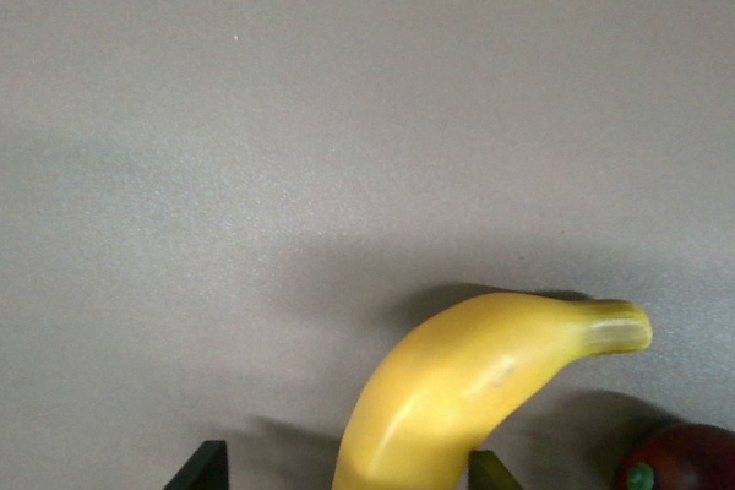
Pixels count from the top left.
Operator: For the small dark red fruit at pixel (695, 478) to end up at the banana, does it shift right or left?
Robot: left
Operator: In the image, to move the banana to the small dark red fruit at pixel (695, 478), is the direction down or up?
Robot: down
